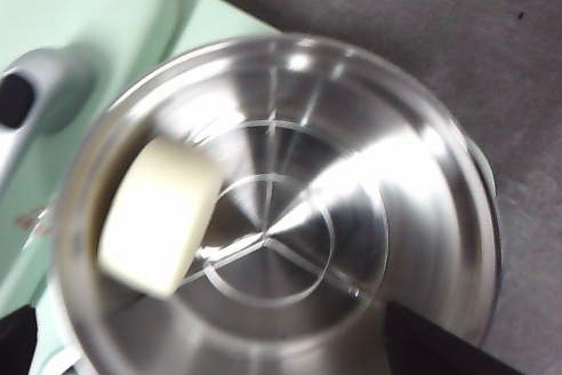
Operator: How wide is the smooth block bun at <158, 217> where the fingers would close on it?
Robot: 37 mm
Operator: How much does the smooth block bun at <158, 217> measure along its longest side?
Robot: 60 mm
